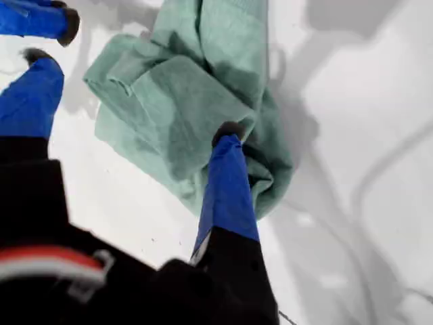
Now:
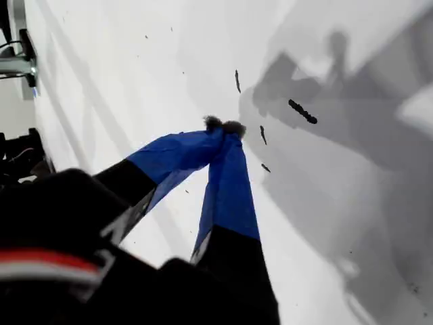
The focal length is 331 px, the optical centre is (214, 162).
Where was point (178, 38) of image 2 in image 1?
[194, 240]
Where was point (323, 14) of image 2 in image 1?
[299, 254]
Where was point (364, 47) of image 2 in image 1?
[322, 274]
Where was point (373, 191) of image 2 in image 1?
out of view
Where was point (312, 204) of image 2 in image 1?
out of view
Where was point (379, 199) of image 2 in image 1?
out of view
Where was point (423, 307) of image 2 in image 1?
out of view
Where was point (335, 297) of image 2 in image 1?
out of view
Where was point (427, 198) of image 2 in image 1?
out of view
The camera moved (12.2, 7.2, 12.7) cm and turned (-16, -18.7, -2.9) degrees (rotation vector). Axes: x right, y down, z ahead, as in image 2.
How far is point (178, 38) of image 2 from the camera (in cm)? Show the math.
Same point in image 1: (194, 240)
Lens distortion: small
Corrected for the turn = (194, 240) rotated by (16, 18.7, 2.9) degrees = (302, 148)
Parallax in x = 302 - 178 = 124 px
Pixels from centre = 302 - 214 = 88 px
Depth = (focal length * move right - pixels from centre * move ahead) / parallax = (331 * 12.2 - 88 * 12.7) / 124 = (4038.2 - 1117.6) / 124 = 2920.6 / 124 = 23.6 cm
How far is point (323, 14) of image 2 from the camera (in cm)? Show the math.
Same point in image 1: (299, 254)
Lens distortion: small
Corrected for the turn = (299, 254) rotated by (16, 18.7, 2.9) degrees = (420, 172)
Parallax in y = 172 - 14 = 158 px
Pixels from centre = 172 - 162 = 10 px
Depth = (focal length * move down - pixels from centre * move ahead) / parallax = (331 * 7.2 - 10 * 12.7) / 158 = (2383.2 - 127) / 158 = 2256.2 / 158 = 14.3 cm
